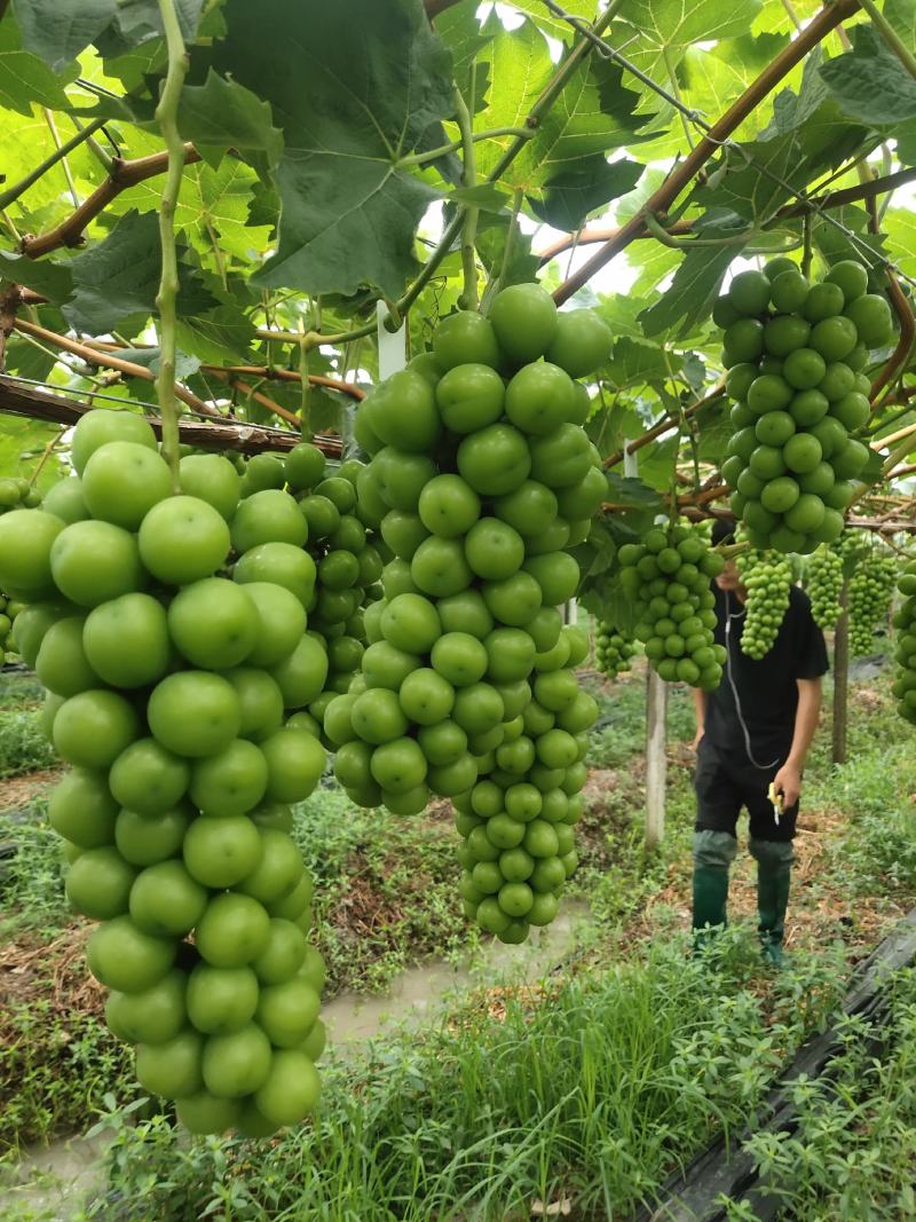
Depth estimate for the man's green rubber boot at (772, 895), please. (Unit: m)
Answer: Around 3.60 meters.
Pixel (6, 546) or pixel (756, 702): which one is farther away from the camera?
Answer: Pixel (756, 702).
Depth to the man's black t-shirt at (763, 679), please. (Unit: m)
Answer: Around 3.53 meters.
How far from the camera would you say pixel (518, 652) is? (Unit: m)
Answer: Around 1.08 meters.
Figure out the depth difference between the man standing at (755, 751) and the closer pixel (147, 985)
(Unit: m)
Answer: Around 2.62 meters.
Roughly how far is the man's green rubber boot at (772, 895) from the man's black t-shirt at (763, 679) in the actual scene? (Unit: m)
Answer: Around 0.80 meters.
